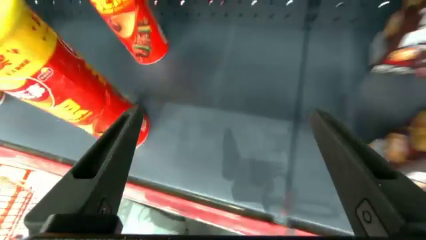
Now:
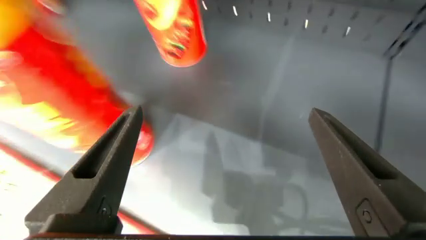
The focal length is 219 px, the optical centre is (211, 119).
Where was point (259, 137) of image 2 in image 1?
[222, 107]
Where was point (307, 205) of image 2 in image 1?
[265, 154]
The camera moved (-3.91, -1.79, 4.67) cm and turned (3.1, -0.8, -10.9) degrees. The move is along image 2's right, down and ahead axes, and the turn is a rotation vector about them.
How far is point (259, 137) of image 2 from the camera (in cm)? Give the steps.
Same point in image 1: (222, 107)
Lens distortion: small
Corrected for the turn = (222, 107) rotated by (-3.1, 0.8, 10.9) degrees = (226, 121)
Parallax in x = 226 - 259 = -33 px
Pixels from centre = 226 - 211 = 15 px
Depth = (focal length · move right - pixels from centre · move ahead) / parallax = (219 · (-3.91) - 15 · 4.67) / (-33) = (-856.29 - 70.05) / (-33) = -926.34 / (-33) = 28.1 cm
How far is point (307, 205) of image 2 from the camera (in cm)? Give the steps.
Same point in image 1: (265, 154)
Lens distortion: small
Corrected for the turn = (265, 154) rotated by (-3.1, 0.8, 10.9) degrees = (260, 176)
Parallax in x = 260 - 307 = -47 px
Pixels from centre = 260 - 211 = 49 px
Depth = (focal length · move right - pixels from centre · move ahead) / parallax = (219 · (-3.91) - 49 · 4.67) / (-47) = (-856.29 - 228.83) / (-47) = -1085.12 / (-47) = 23.1 cm
